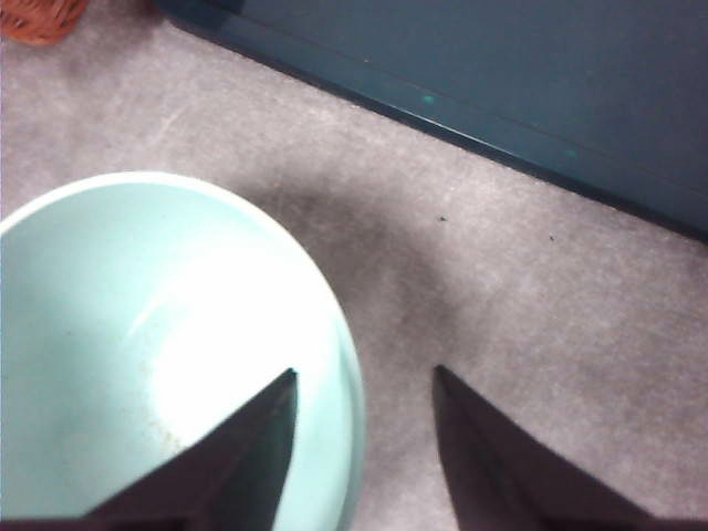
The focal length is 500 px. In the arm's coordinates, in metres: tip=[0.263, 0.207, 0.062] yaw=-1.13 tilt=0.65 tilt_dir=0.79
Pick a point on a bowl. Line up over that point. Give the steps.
Bowl: at (160, 299)
Where the gripper would land: (366, 383)
Error right in the image: about -0.075 m
Error up in the image: about 0.026 m
Image right, in the arm's axes = (cos(yaw), sin(yaw)) = (cos(-1.13), sin(-1.13)) = (0.427, -0.904)
Image up, in the arm's axes = (-sin(yaw), cos(yaw)) = (0.904, 0.427)
Move = error right * image right + error up * image up = -0.075 * (0.427, -0.904) + 0.026 * (0.904, 0.427) = (-0.009, 0.079) m
Goal = tip + move = (0.263, 0.207) + (-0.009, 0.079) = (0.254, 0.286) m
Length of the move = sqrt((-0.009)^2 + 0.079^2) = 0.080 m
Already lined up (within 0.02 m)? 0.080 >= 0.02, so no
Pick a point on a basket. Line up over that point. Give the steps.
Basket: at (30, 21)
Where the gripper would land: (366, 383)
Error right in the image: about -0.129 m
Error up in the image: about 0.129 m
Image right, in the arm's axes = (cos(yaw), sin(yaw)) = (cos(-1.13), sin(-1.13)) = (0.427, -0.904)
Image up, in the arm's axes = (-sin(yaw), cos(yaw)) = (0.904, 0.427)
Move = error right * image right + error up * image up = -0.129 * (0.427, -0.904) + 0.129 * (0.904, 0.427) = (0.062, 0.172) m
Goal = tip + move = (0.263, 0.207) + (0.062, 0.172) = (0.325, 0.379) m
Length of the move = sqrt(0.062^2 + 0.172^2) = 0.183 m
Already lined up (within 0.02 m)? 0.183 >= 0.02, so no
